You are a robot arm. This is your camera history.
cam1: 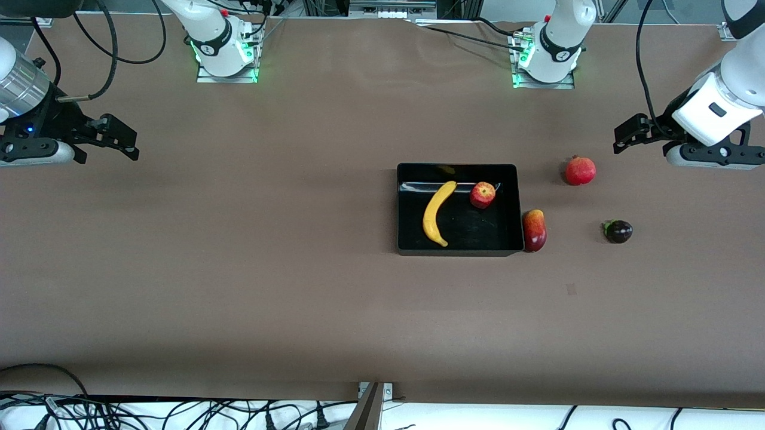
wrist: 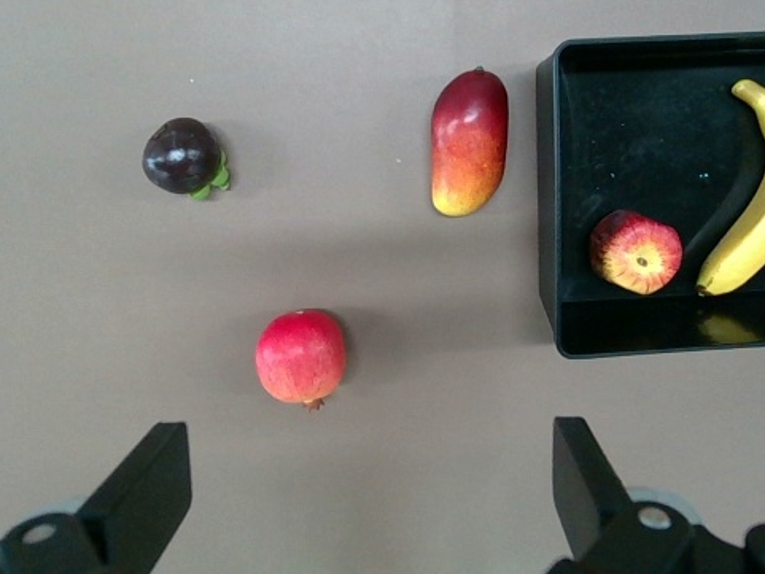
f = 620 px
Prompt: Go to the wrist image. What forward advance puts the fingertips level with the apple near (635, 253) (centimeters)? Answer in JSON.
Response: {"result_cm": 34}

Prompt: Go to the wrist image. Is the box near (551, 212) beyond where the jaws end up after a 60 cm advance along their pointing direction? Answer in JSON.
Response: {"result": false}

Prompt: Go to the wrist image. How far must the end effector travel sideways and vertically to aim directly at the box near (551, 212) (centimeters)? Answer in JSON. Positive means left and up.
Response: {"left_cm": -12, "up_cm": 3}

